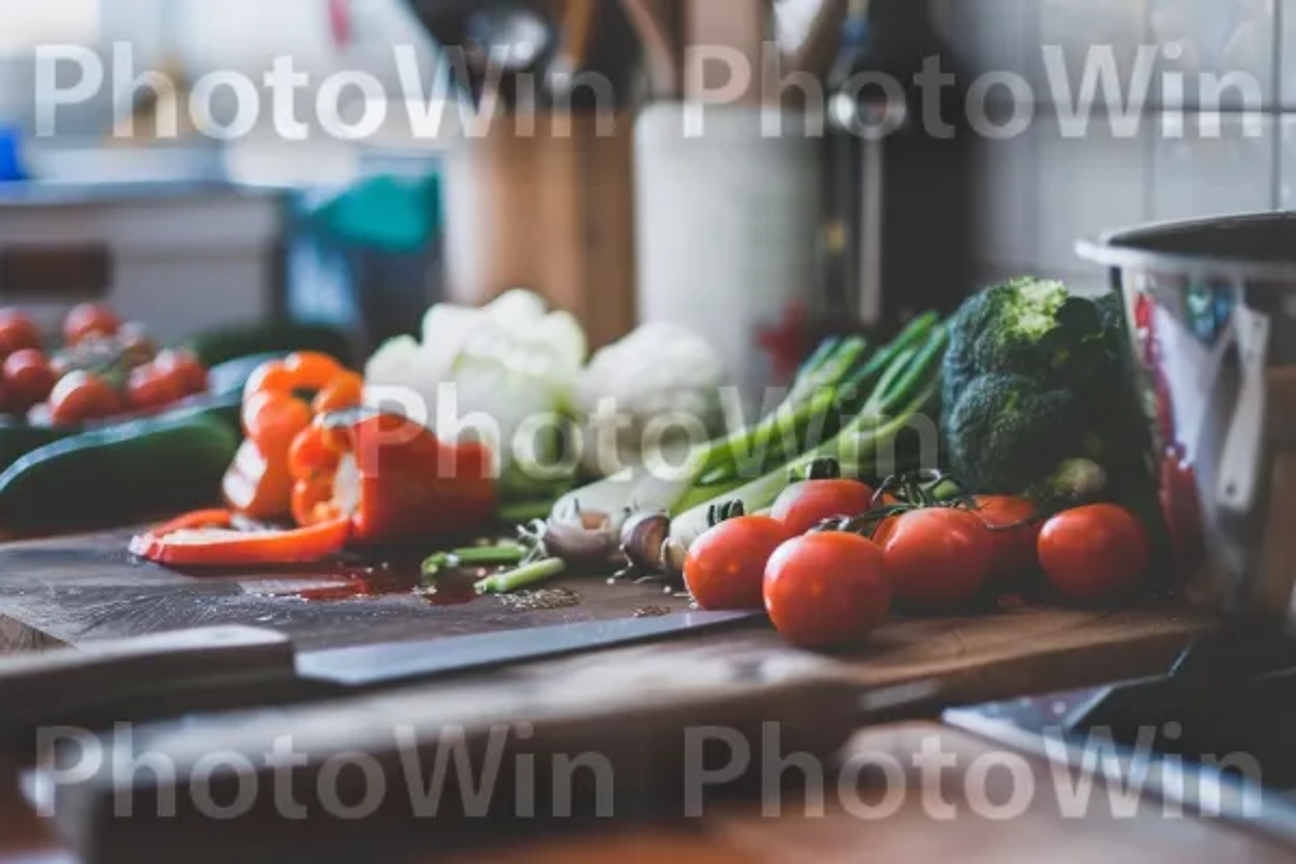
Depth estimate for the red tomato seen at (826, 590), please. 4.1 feet.
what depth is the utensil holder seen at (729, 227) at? 6.0 feet.
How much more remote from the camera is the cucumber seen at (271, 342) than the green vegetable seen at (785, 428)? 1.6 feet.
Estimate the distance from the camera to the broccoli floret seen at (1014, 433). 4.4 feet.
